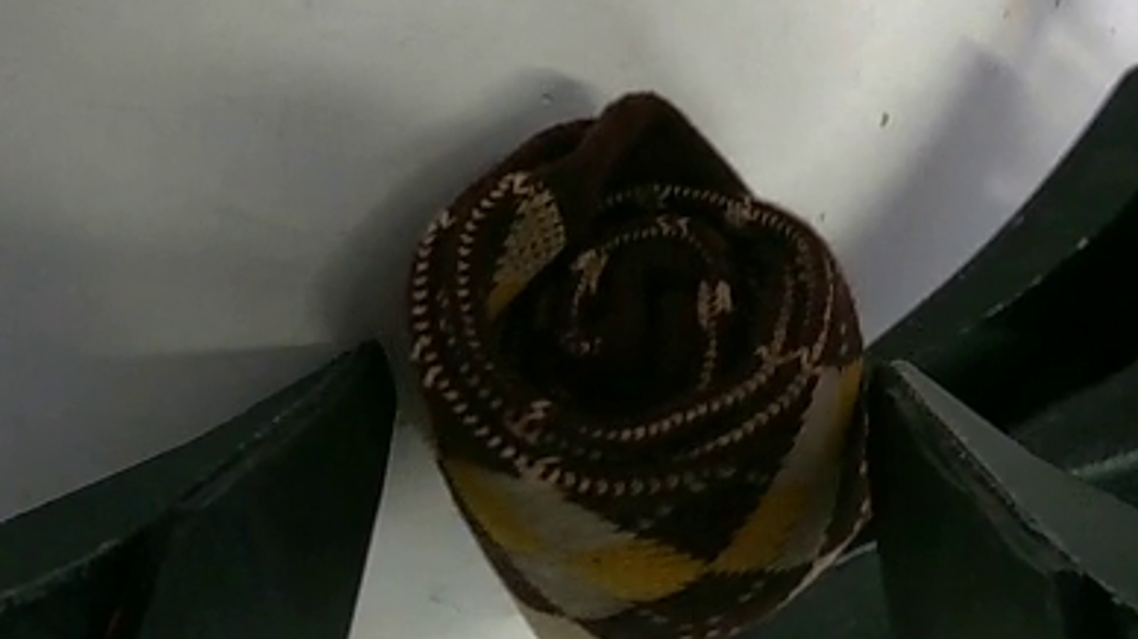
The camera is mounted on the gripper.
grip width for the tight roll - 2.1 in
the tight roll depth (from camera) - 5.2 in
